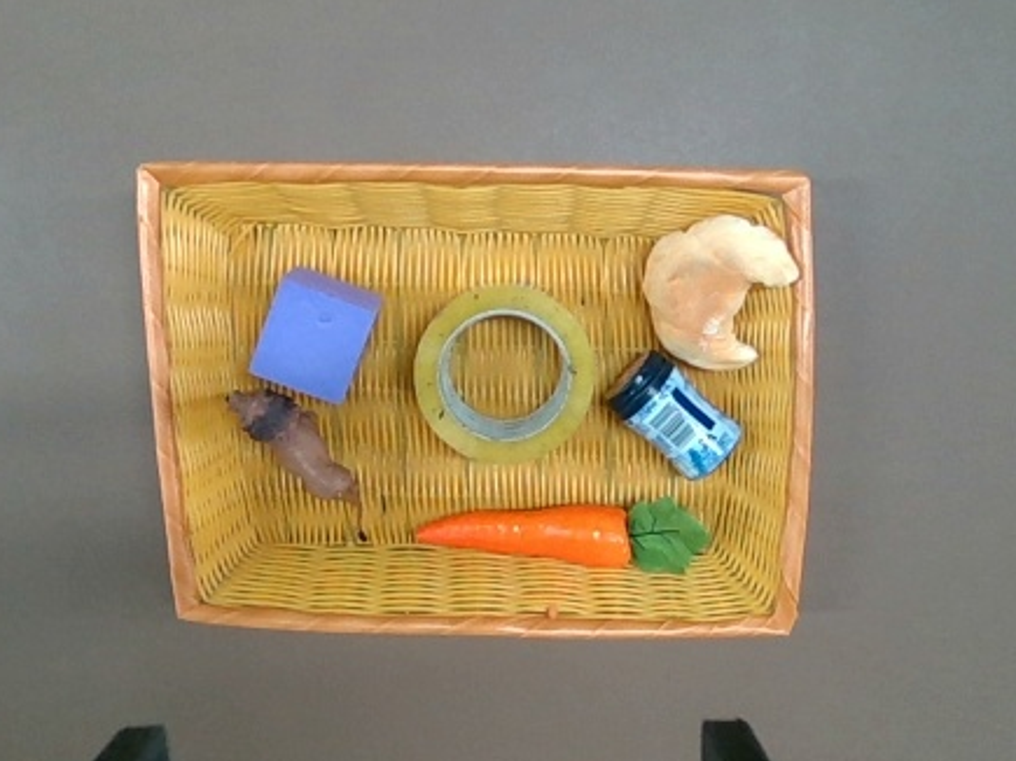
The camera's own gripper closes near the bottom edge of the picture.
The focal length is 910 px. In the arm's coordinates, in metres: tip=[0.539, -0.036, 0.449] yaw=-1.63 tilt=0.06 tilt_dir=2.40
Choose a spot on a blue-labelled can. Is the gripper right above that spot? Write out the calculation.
Blue-labelled can: at (650, 398)
Where the gripper would land: (501, 387)
Gap right in the picture ≈ 0.092 m
Gap up in the picture ≈ -0.002 m
Picture right, in the arm's axes = (cos(yaw), sin(yaw)) = (cos(-1.63), sin(-1.63)) = (-0.059, -0.998)
Picture up, in the arm's axes = (-sin(yaw), cos(yaw)) = (0.998, -0.059)
Move = gap right × picture right + gap up × picture up = 0.092 × (-0.059, -0.998) + (-0.002) × (0.998, -0.059) = (-0.007, -0.092) m
New position = tip + move = (0.539, -0.036) + (-0.007, -0.092) = (0.532, -0.128) m
Distance to move = √((-0.007)² + (-0.092)²) = 0.092 m
Lined up (within 0.02 m)? 0.092 ≥ 0.02, so no
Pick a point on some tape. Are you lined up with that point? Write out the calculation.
Tape: at (484, 437)
Where the gripper would land: (501, 387)
Gap right in the picture ≈ -0.010 m
Gap up in the picture ≈ -0.026 m
Picture right, in the arm's axes = (cos(yaw), sin(yaw)) = (cos(-1.63), sin(-1.63)) = (-0.059, -0.998)
Picture up, in the arm's axes = (-sin(yaw), cos(yaw)) = (0.998, -0.059)
Move = gap right × picture right + gap up × picture up = -0.010 × (-0.059, -0.998) + (-0.026) × (0.998, -0.059) = (-0.025, 0.012) m
New position = tip + move = (0.539, -0.036) + (-0.025, 0.012) = (0.514, -0.024) m
Distance to move = √((-0.025)² + 0.012²) = 0.028 m
Lined up (within 0.02 m)? 0.028 ≥ 0.02, so no
